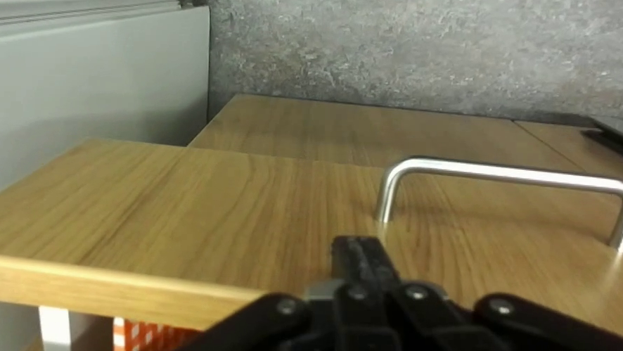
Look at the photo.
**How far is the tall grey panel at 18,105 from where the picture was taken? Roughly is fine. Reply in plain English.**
The estimated depth of the tall grey panel at 18,105 from the camera is 35 cm.

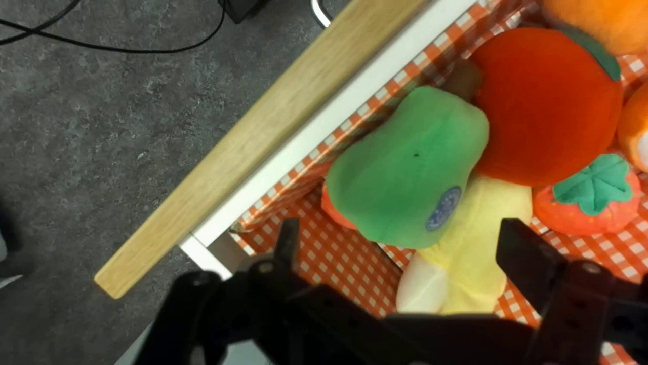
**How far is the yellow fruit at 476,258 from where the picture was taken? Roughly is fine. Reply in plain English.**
The estimated depth of the yellow fruit at 476,258 from the camera is 22 cm.

